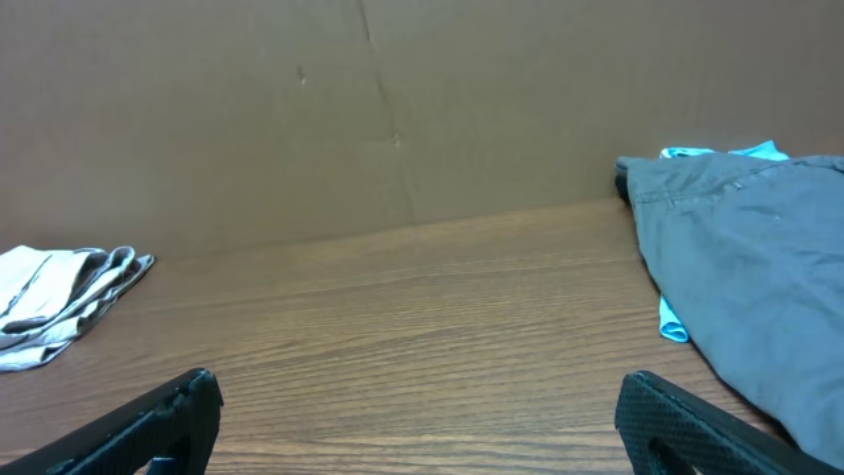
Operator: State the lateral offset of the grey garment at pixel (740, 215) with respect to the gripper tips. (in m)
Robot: 0.30 to the right
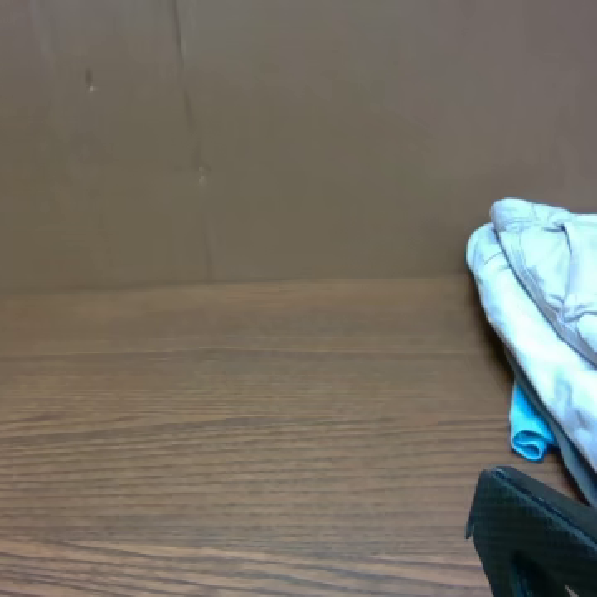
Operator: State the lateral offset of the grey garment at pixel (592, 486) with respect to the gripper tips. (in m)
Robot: 0.20 to the right
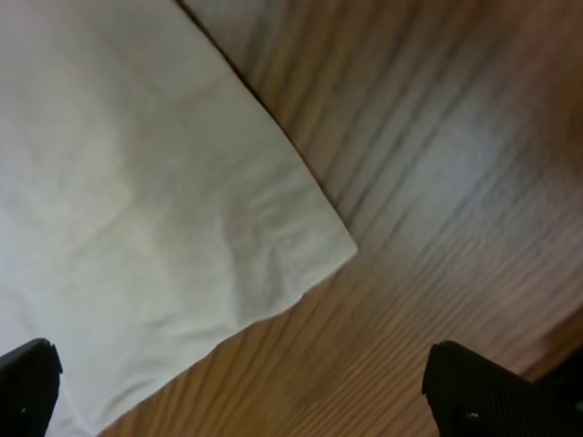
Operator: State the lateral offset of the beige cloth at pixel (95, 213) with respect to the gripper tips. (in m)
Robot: 0.06 to the left
